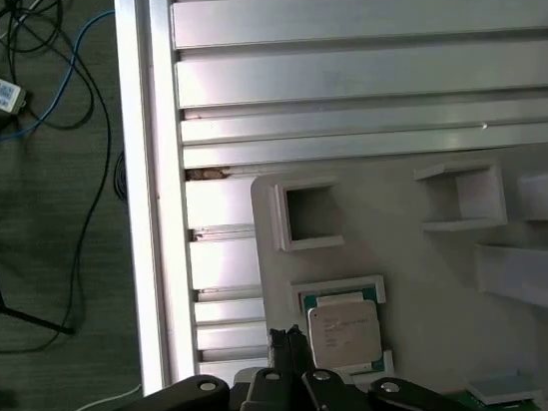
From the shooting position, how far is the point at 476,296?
0.848 feet

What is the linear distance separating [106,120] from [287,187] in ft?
3.32

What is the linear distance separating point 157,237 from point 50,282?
987 mm

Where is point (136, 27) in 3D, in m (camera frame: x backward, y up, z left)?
(-0.260, 0.117, 0.091)

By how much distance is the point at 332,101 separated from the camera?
0.27 m

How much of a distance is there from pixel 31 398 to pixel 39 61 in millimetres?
932

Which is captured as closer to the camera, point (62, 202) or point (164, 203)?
point (164, 203)

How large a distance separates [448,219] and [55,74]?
115.9cm

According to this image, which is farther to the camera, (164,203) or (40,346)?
(40,346)

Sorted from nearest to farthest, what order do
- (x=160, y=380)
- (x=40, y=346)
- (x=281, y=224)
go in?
(x=281, y=224) → (x=160, y=380) → (x=40, y=346)

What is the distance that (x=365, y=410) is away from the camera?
0.09 meters

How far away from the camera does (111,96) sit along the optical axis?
1.09 metres

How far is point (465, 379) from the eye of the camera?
25.6cm

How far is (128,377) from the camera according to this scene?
1057 mm

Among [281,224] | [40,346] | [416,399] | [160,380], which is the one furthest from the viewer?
[40,346]

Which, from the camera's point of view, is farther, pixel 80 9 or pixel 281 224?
pixel 80 9

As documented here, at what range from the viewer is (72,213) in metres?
1.07

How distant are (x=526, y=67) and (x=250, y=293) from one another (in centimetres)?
24.1

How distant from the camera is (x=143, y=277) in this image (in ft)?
0.83

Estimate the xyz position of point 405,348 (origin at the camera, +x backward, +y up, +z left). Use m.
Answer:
(-0.255, -0.093, -0.085)

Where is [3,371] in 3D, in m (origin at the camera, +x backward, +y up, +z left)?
(-1.046, -0.457, 0.744)

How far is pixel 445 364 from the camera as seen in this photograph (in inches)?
10.08

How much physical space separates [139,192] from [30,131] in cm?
102.5
